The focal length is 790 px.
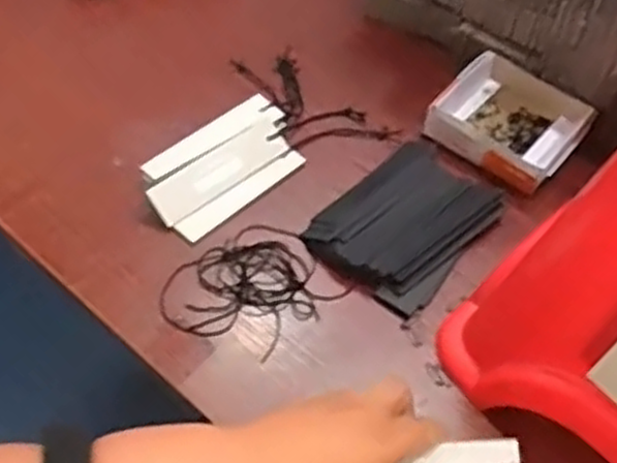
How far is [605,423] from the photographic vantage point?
0.47 meters

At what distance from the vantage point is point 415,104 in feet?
2.41

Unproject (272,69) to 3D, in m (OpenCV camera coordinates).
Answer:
(-0.034, -0.148, 0.735)

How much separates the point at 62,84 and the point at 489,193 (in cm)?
38.1

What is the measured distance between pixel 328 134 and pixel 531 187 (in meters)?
0.17

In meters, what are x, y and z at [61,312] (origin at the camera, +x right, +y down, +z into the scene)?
(-0.437, 0.143, 1.360)

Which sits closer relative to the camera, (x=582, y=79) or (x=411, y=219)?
(x=411, y=219)

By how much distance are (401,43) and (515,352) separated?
0.41 metres

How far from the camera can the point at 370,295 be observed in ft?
1.90

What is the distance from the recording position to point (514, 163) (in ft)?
2.17

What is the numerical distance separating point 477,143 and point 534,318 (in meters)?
0.22

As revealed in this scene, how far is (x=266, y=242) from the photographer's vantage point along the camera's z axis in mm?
601

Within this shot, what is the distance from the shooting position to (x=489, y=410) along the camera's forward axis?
1.751 feet

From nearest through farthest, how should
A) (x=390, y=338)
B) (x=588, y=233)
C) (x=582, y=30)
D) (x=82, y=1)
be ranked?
(x=588, y=233) < (x=390, y=338) < (x=582, y=30) < (x=82, y=1)

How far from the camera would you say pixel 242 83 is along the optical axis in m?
0.72

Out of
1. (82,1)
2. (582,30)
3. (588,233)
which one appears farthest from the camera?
(82,1)

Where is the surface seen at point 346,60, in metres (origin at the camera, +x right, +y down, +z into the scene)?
(0.036, -0.165, 0.780)

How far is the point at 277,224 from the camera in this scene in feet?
2.02

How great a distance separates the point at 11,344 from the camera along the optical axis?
1338 mm

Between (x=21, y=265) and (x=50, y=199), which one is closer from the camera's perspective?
(x=50, y=199)

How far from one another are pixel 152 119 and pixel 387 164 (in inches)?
7.98

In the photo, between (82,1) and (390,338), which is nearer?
(390,338)

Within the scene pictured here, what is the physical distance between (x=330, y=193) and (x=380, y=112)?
0.12 metres
